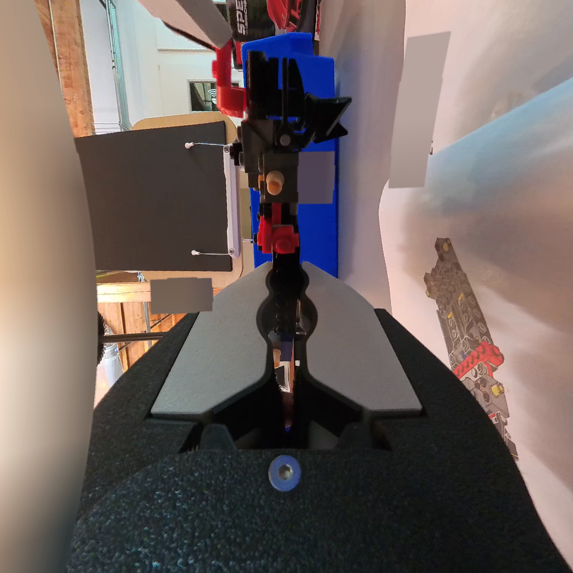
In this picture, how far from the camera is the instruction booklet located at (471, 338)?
Around 11.1 centimeters.
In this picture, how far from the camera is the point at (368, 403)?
Around 6.6 centimeters.
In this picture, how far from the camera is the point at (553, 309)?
Around 7.8 centimeters.
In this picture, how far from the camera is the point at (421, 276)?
Around 14.3 centimeters.
